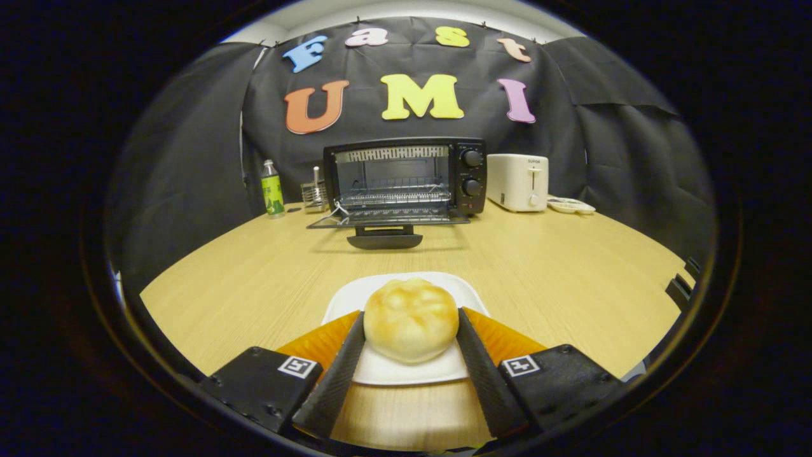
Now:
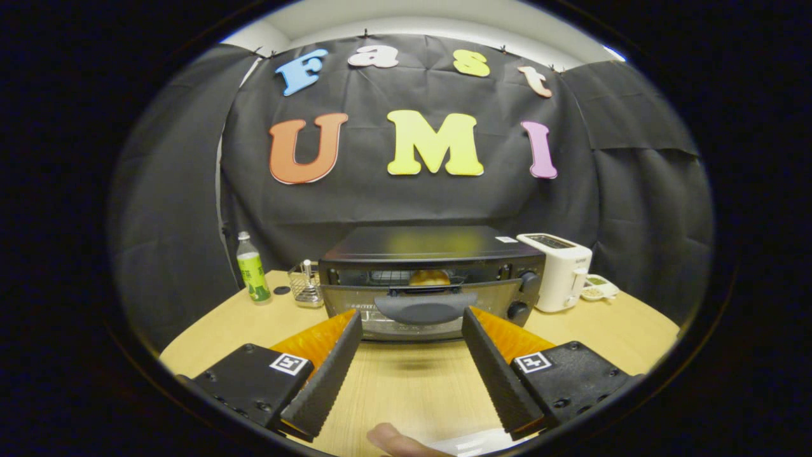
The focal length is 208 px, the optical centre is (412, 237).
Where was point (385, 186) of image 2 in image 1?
[380, 129]
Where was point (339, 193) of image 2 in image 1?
[344, 137]
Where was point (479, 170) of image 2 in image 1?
[460, 114]
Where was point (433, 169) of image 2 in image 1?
[420, 114]
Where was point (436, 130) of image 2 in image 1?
[421, 86]
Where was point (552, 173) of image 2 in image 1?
[530, 118]
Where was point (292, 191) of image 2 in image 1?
[305, 139]
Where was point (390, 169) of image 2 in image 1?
[384, 116]
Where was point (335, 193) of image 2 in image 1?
[340, 137]
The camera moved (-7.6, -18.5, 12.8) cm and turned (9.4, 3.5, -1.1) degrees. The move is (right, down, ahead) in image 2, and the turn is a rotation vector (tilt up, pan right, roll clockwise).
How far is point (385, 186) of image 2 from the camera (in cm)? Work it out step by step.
Match in image 1: (380, 129)
Lens distortion: too large to triangulate
Estimated depth ≈ 65.4 cm
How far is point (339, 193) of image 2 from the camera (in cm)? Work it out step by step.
Match in image 1: (344, 137)
Lens distortion: too large to triangulate
Estimated depth ≈ 63.5 cm
